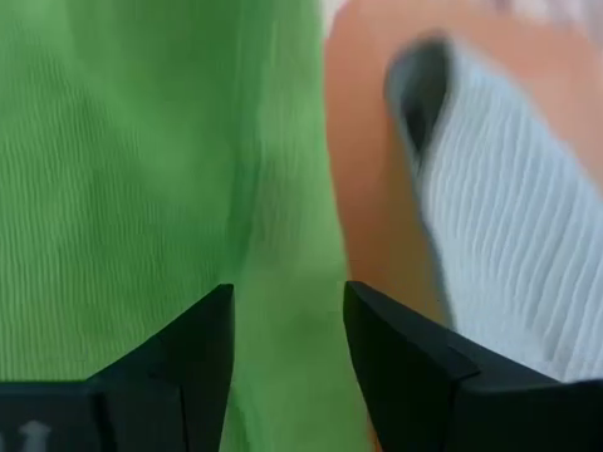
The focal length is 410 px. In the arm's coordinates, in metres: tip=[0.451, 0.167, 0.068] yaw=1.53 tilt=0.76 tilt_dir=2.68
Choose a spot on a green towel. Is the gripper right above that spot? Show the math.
Green towel: pixel (88, 173)
Going straight down, the gripper lands at: (215, 326)
Gap right in the image ≈ -0.057 m
Gap up in the image ≈ 0.059 m
Image right, in the arm's axes = (cos(yaw), sin(yaw)) = (cos(1.53), sin(1.53)) = (0.041, 0.999)
Image up, in the arm's axes = (-sin(yaw), cos(yaw)) = (-0.999, 0.041)
Move = gap right × image right + gap up × image up = -0.057 × (0.041, 0.999) + 0.059 × (-0.999, 0.041) = (-0.061, -0.055) m
New position = tip + move = (0.451, 0.167) + (-0.061, -0.055) = (0.390, 0.112) m
Length of the move = √((-0.061)² + (-0.055)²) = 0.082 m
Lined up (within 0.02 m)? 0.082 ≥ 0.02, so no
